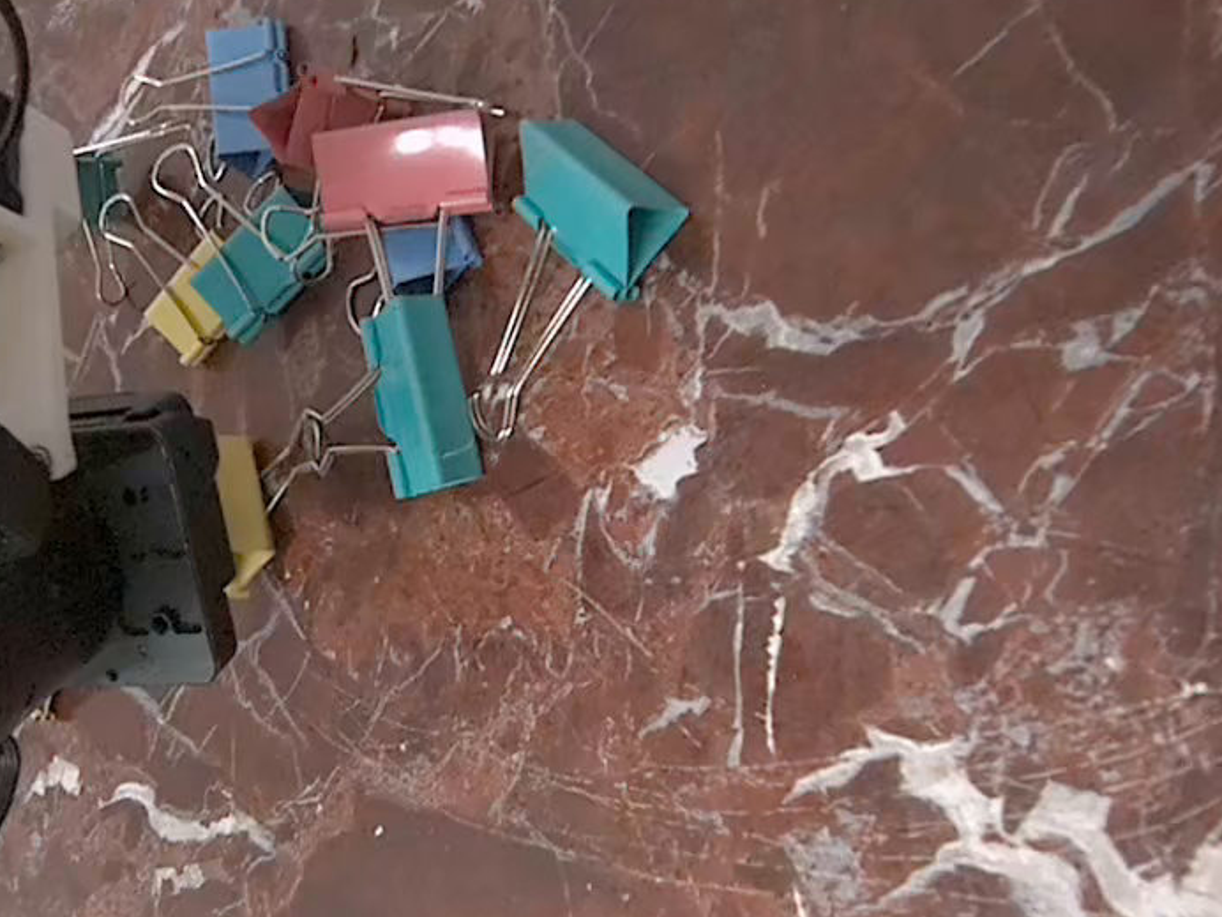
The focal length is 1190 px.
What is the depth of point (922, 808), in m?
0.238
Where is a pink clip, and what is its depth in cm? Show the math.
Position in the image: (389, 170)
Edges: (317, 181), (485, 160)
Span in pixels = √((485 - 317)² + (181 - 160)²) = 169 px
Actual span ≈ 5.0 cm
Distance from the camera = focal length × actual span / span in pixels = 1190 × 5.0 / 169 = 35.2 cm
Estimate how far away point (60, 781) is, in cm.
51.8
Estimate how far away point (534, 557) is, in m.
0.325
